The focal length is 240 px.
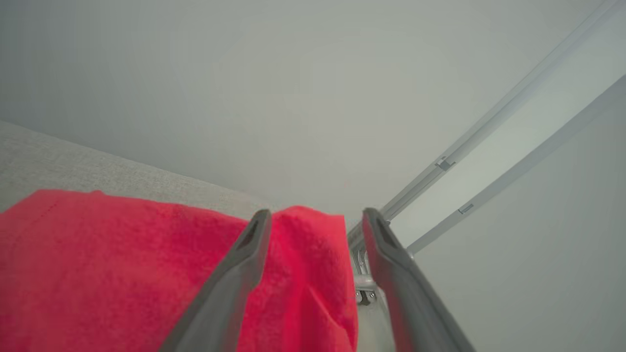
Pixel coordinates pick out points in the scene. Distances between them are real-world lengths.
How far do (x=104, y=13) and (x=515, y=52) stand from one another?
2.326 ft

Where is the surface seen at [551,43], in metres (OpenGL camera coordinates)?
(0.473, 0.301, -0.450)

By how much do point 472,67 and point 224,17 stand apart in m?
0.460

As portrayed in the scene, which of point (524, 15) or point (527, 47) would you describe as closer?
point (524, 15)

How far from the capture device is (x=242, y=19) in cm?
36.6

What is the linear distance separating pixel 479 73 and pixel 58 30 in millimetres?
728

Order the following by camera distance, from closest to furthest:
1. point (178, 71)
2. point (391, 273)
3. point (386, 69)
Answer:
point (391, 273) < point (178, 71) < point (386, 69)

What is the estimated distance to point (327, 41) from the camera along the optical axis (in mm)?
404

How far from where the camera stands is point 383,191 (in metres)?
0.685

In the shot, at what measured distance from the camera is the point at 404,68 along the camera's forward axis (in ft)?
1.483

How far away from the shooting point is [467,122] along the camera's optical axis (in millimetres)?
558

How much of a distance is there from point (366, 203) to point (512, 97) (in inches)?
16.58

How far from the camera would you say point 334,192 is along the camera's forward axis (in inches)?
26.01

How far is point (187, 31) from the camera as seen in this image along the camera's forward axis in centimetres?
36.4

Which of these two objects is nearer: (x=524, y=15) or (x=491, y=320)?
(x=524, y=15)

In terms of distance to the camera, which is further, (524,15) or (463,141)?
(463,141)

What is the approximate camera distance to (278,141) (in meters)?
0.525

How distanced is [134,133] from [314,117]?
14.05 inches

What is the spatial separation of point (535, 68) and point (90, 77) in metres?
0.846

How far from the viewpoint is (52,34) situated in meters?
0.338

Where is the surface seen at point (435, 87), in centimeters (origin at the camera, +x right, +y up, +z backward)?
(24.8, 21.9, -48.7)

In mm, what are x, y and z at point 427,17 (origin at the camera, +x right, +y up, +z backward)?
(192, 298, -397)

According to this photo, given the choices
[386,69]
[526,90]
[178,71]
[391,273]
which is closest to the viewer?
[391,273]
